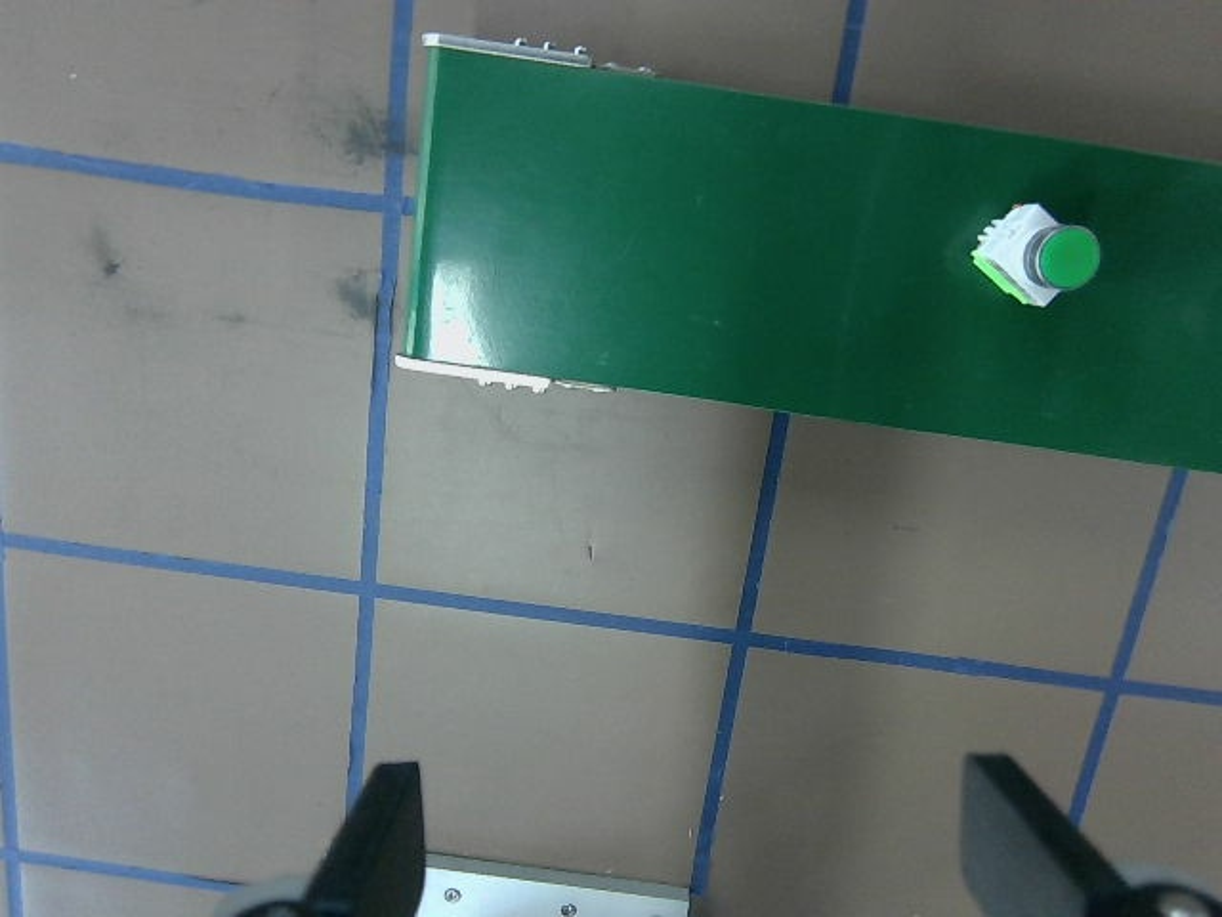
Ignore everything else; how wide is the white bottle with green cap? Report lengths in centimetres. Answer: 4.1 centimeters.
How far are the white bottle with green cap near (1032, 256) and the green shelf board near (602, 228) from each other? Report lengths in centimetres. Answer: 19.6 centimeters.
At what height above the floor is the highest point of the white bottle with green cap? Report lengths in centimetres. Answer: 13.2 centimeters.
